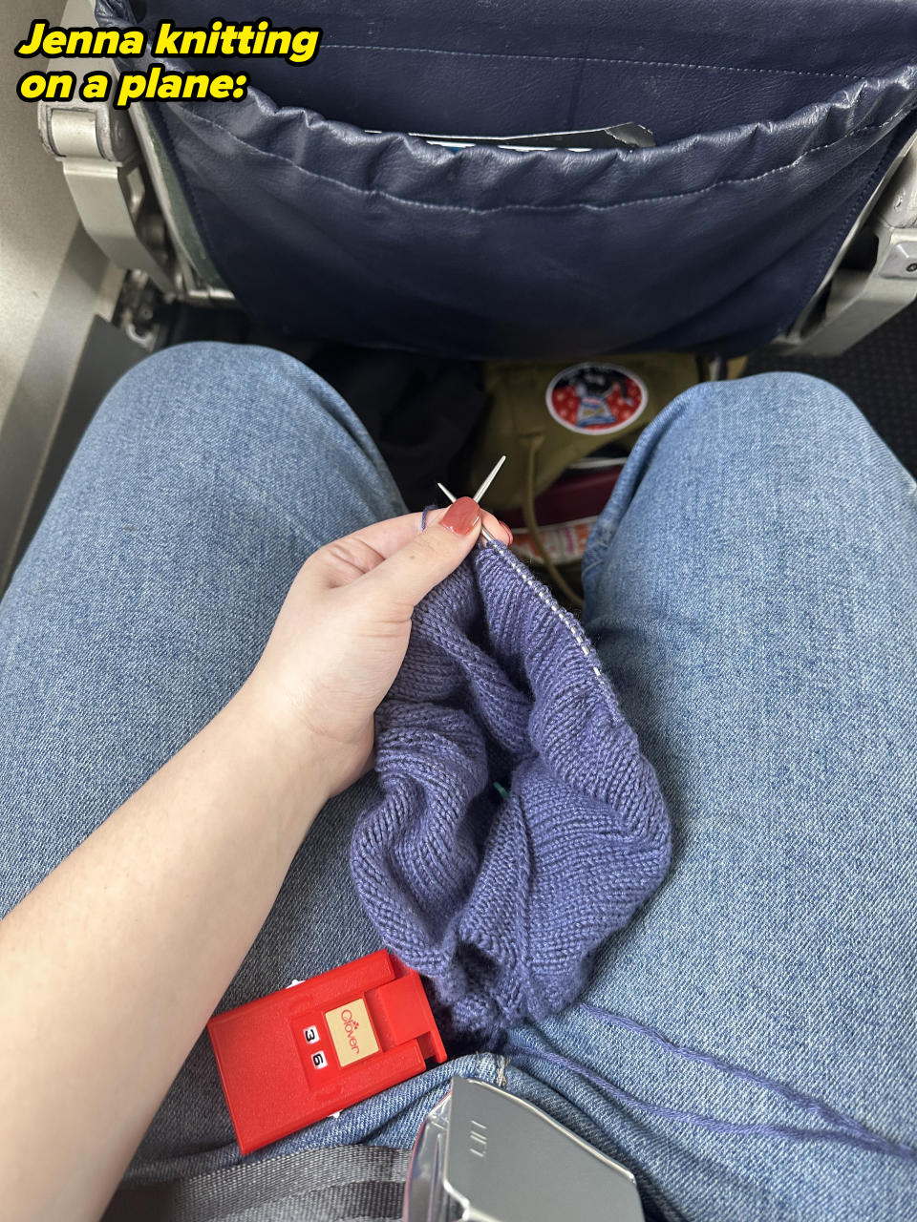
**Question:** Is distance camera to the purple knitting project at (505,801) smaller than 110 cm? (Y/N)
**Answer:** Y

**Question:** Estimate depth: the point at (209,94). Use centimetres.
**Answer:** 46.0 cm

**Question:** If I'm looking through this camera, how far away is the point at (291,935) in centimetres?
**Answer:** 44.6 cm

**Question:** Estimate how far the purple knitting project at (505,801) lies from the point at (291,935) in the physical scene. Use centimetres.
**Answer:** 9.9 cm

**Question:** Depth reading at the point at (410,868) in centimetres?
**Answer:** 42.6 cm

